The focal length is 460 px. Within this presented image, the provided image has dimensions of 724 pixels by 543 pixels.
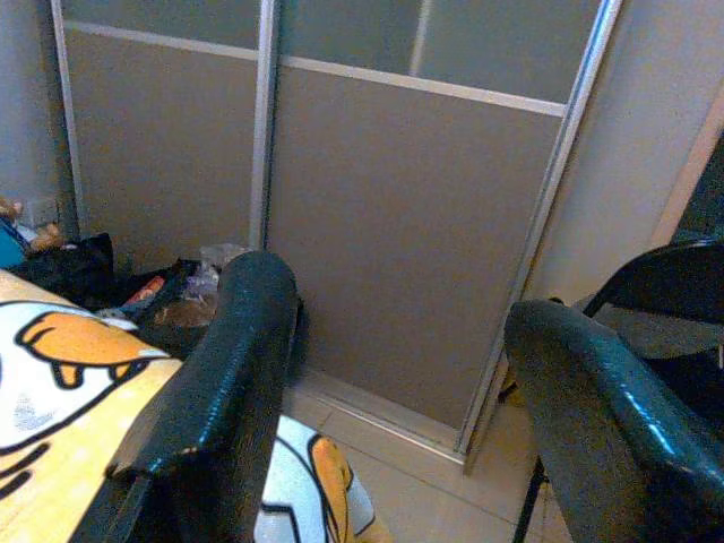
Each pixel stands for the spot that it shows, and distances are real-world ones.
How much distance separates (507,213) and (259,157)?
543 millimetres

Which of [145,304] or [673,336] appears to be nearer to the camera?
[673,336]

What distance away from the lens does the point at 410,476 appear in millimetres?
1018

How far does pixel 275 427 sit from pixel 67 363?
0.991 ft

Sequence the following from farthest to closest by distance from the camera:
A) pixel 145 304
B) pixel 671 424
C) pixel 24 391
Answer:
pixel 145 304 > pixel 24 391 > pixel 671 424

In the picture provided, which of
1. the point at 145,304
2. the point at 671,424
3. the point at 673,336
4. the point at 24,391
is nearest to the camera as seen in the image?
the point at 671,424

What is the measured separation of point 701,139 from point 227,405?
1368mm

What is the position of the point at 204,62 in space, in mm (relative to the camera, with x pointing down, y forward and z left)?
(-449, 993, 348)

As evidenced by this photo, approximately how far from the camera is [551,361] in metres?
0.086

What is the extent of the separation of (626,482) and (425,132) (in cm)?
87.2

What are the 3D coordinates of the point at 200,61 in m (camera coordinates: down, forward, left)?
(-0.452, 0.994, 0.356)

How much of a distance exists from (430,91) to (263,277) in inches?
33.21

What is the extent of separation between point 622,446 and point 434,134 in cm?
86.5

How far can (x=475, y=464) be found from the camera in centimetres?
107.1

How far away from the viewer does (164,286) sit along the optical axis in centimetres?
103.7

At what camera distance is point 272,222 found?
3.616 ft

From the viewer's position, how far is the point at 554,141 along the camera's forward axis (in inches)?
31.61

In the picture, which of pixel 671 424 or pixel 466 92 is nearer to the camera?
pixel 671 424

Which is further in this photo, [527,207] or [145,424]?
[527,207]

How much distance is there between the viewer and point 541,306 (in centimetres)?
9.7

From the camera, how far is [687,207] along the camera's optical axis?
118.1 centimetres

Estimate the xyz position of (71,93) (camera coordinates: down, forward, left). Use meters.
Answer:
(-0.457, 1.184, 0.758)

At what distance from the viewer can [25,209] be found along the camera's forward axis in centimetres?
129.6
